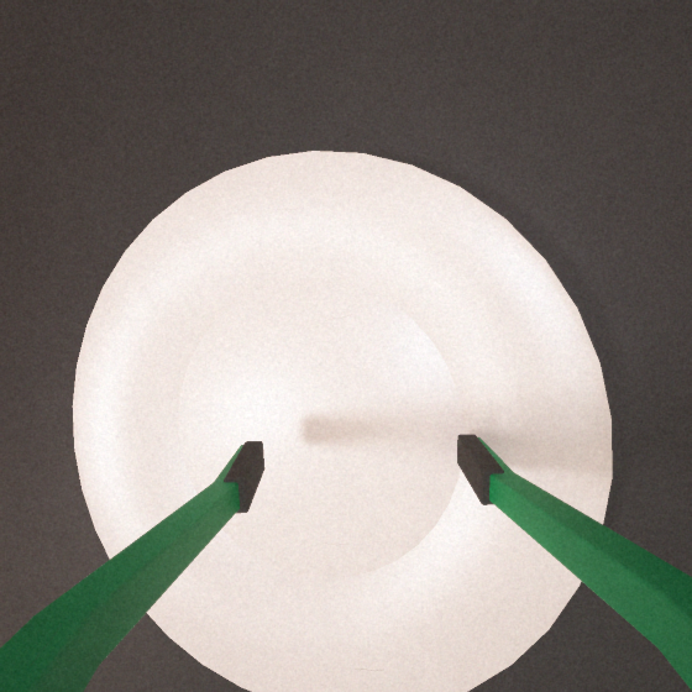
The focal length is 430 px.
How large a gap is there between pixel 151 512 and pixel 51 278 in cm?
13.3

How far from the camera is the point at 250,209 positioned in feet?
0.596

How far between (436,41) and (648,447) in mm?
178

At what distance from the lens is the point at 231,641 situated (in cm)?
19.0

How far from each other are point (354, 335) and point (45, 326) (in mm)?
171

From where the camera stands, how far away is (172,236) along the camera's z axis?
19.0 cm

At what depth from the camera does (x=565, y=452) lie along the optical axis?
153 mm

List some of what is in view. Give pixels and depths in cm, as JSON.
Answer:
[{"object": "plate", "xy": [351, 418], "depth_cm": 18.3}]

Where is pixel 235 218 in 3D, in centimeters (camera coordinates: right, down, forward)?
(-4.8, -5.5, 18.4)

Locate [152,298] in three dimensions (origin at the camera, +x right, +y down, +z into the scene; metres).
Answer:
(-0.089, -0.022, 0.197)

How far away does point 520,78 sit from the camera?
0.543ft

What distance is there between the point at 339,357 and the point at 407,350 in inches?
1.15

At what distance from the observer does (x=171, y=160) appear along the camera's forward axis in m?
0.206

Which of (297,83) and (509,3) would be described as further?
(297,83)

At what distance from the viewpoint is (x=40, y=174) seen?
22.7 cm

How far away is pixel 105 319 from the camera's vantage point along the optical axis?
0.200m

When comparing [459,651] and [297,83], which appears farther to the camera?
[297,83]

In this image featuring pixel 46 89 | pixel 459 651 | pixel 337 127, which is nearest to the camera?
pixel 459 651
